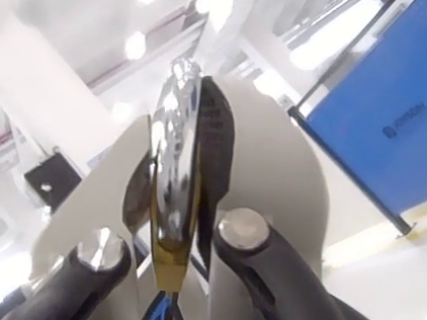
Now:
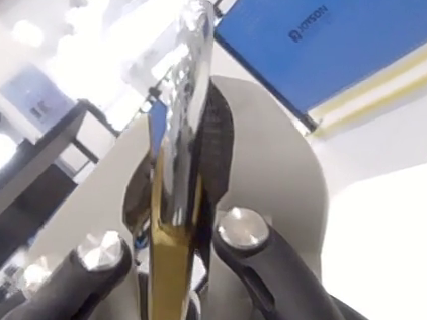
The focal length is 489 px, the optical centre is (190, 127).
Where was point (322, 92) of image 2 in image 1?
[417, 194]
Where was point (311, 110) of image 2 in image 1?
[404, 212]
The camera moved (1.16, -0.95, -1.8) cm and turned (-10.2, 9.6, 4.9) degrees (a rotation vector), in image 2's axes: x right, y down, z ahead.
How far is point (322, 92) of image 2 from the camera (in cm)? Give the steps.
Match in image 1: (417, 194)
Lens distortion: small
Corrected for the turn = (417, 194) rotated by (10.2, -9.6, -4.9) degrees = (324, 90)
Parallax in x = 324 − 322 = 2 px, too small to triangulate
Depth ≈ 306.2 cm
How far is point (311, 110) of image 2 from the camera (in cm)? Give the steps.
Match in image 1: (404, 212)
Lens distortion: small
Corrected for the turn = (404, 212) rotated by (10.2, -9.6, -4.9) degrees = (313, 108)
Parallax in x = 313 − 311 = 2 px, too small to triangulate
Depth ≈ 323.3 cm
